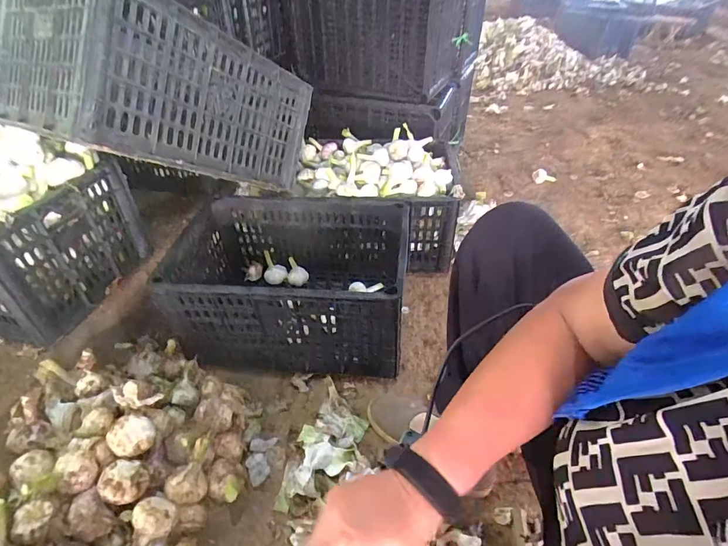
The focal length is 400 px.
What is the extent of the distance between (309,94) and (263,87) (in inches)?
4.12

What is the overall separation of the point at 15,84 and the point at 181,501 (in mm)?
676

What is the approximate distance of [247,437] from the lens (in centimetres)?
69.3

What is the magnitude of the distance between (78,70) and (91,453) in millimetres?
514

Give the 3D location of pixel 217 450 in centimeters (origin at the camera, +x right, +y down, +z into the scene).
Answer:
(-23.0, 27.9, 62.9)

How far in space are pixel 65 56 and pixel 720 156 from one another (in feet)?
6.466

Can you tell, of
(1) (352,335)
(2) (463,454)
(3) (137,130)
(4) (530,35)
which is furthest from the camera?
(4) (530,35)

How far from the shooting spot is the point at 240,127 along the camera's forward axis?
0.747 m

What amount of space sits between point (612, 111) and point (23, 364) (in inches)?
87.66

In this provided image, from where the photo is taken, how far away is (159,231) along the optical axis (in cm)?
94.1

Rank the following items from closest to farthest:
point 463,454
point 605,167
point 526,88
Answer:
point 463,454 → point 605,167 → point 526,88

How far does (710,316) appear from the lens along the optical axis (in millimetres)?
211

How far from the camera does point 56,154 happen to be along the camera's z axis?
716mm

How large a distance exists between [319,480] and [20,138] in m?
0.724

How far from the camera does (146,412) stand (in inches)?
23.94

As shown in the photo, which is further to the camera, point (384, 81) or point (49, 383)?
point (384, 81)

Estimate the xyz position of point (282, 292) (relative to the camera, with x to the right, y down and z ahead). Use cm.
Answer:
(-13.5, 3.2, 66.2)

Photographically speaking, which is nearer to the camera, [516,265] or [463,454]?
[463,454]

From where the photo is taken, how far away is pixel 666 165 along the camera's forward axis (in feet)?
4.686

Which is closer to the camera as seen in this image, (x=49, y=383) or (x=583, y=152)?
(x=49, y=383)

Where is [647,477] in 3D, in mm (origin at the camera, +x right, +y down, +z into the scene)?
(153, 110, 217)

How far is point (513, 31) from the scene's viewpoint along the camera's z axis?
2293 millimetres

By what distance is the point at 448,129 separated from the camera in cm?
124.9
